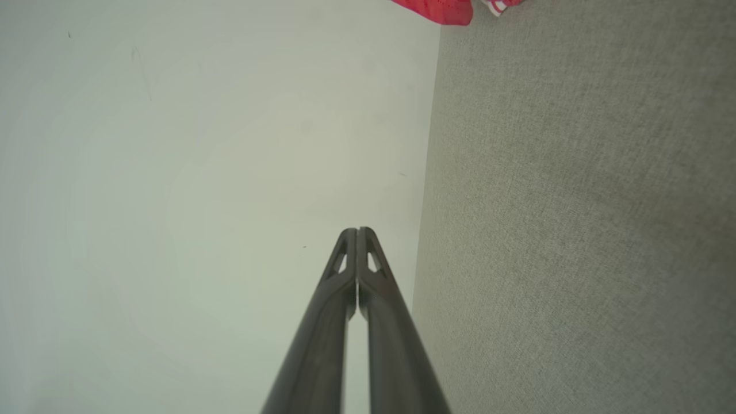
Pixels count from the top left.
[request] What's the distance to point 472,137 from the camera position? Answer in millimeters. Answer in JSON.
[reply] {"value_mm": 267}
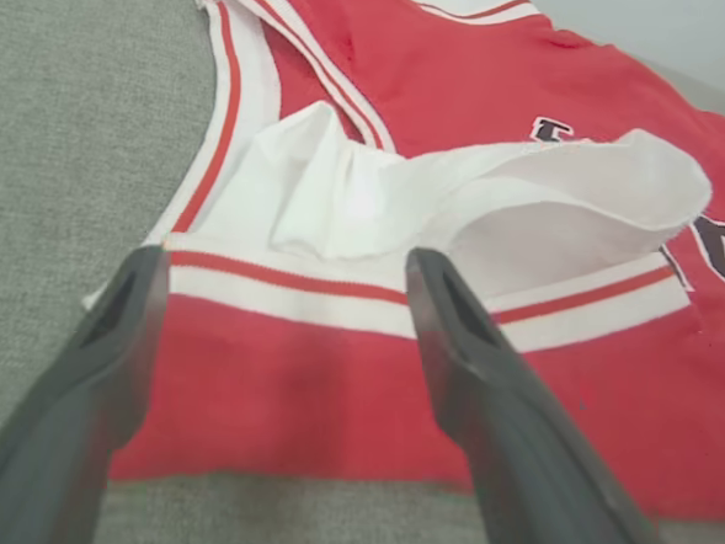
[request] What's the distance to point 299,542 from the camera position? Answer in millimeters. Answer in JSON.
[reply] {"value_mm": 128}
